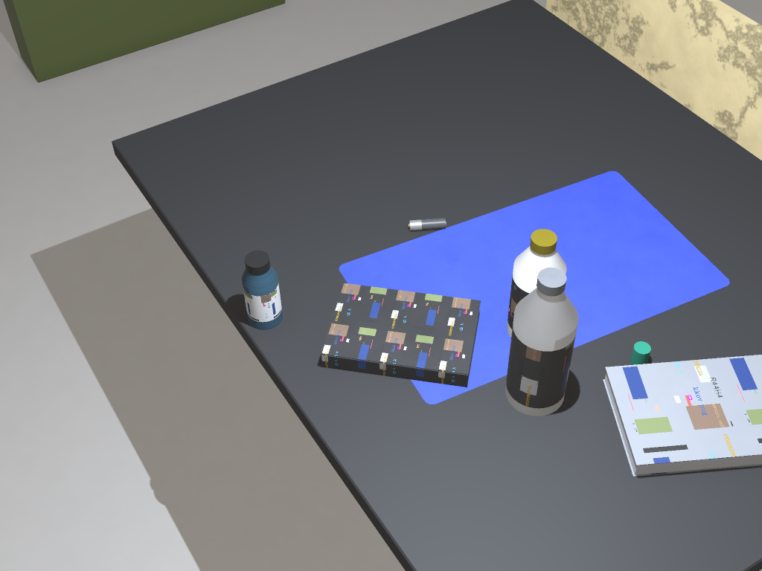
Depth reading at the bottle at (261, 291)? A rough figure will do.
Roughly 1.2 metres

Is the battery at (427, 224) less than 0.9 metres away from where the picture was taken?
No

From the camera's viewpoint, is the surface at (110, 513) closer in than the book at (402, 334)?
No

